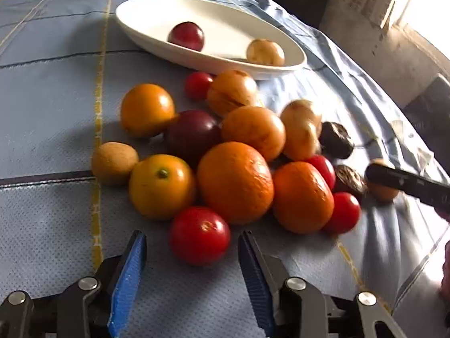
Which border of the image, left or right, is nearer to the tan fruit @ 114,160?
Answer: left
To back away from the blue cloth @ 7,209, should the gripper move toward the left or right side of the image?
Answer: right
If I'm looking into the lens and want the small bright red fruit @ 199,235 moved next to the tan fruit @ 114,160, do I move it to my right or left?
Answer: right
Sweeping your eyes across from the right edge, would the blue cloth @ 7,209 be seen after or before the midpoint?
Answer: after
